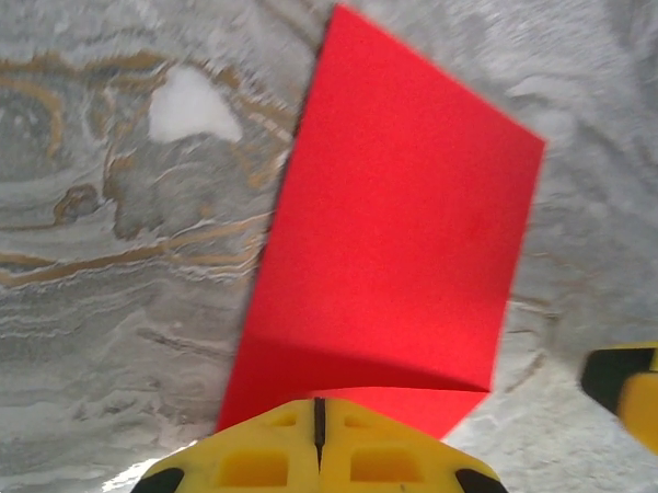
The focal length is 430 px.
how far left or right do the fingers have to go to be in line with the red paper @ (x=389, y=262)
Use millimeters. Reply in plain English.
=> It's 21 mm to the right.
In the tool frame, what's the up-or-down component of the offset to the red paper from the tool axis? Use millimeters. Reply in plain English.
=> I'd say 16 mm up.
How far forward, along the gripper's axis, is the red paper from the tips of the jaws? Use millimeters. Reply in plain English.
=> Something like 49 mm.
